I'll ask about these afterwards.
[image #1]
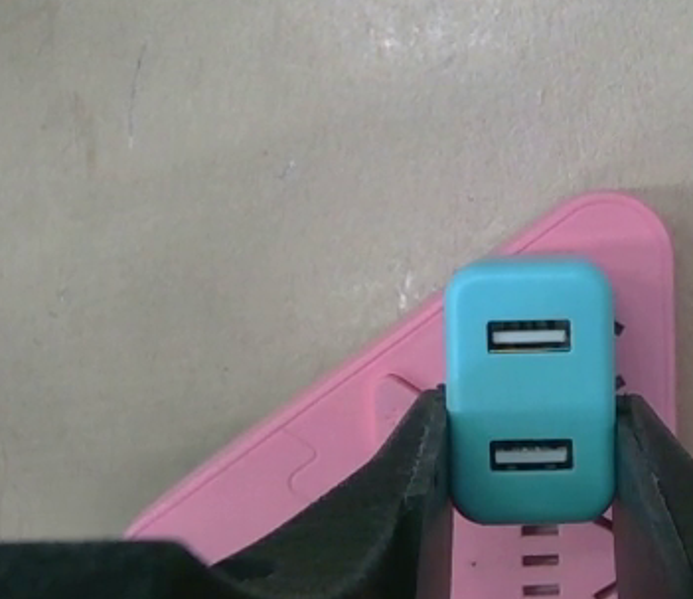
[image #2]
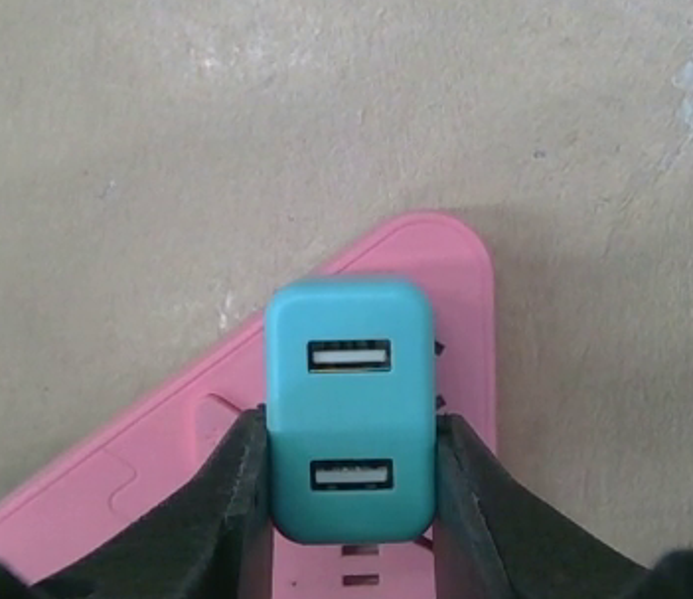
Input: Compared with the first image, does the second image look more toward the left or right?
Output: right
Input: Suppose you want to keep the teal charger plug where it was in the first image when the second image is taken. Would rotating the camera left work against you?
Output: no
